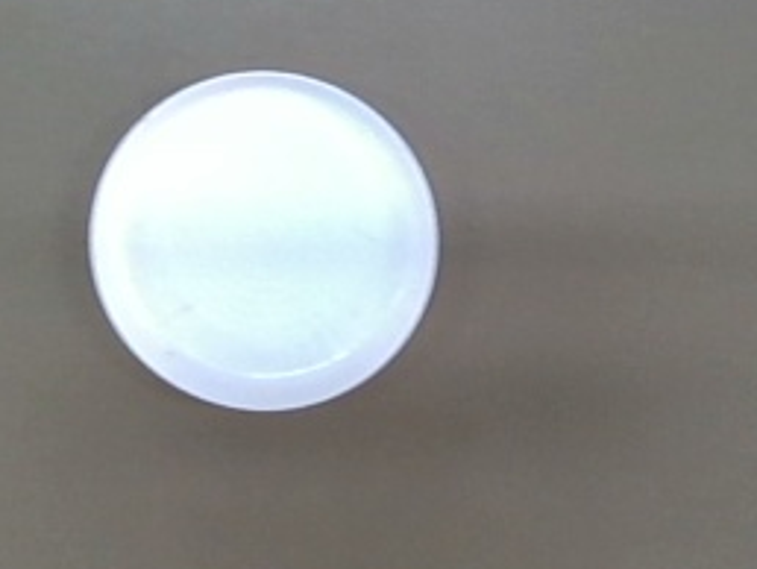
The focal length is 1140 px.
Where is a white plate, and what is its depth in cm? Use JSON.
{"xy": [265, 241], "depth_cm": 62.3}
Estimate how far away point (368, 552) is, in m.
0.659
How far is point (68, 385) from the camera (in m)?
0.644
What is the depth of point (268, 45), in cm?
60.9
